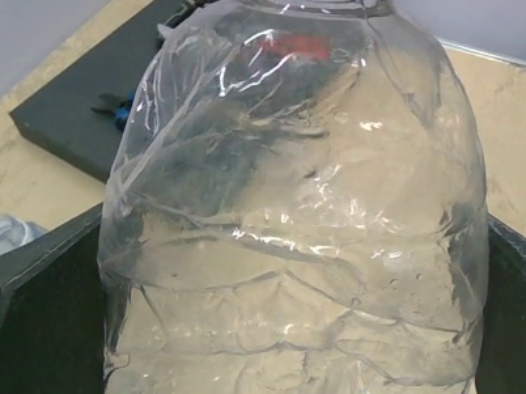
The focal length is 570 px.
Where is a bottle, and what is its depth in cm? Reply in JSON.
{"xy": [291, 255], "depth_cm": 9.9}
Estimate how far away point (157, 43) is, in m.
0.768
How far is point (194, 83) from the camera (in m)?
0.103
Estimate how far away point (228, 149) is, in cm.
9.9
